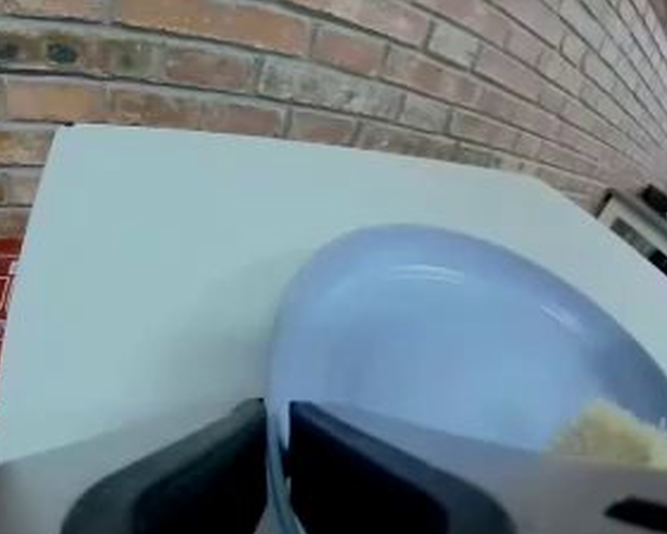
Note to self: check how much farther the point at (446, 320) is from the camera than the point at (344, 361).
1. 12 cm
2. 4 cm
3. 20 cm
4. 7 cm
2
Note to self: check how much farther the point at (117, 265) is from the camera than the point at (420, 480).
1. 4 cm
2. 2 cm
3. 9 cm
3
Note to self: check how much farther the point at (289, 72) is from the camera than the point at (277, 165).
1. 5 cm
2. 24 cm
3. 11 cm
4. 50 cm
3
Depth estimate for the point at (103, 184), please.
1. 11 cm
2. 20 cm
2
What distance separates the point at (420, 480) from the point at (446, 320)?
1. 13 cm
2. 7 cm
1
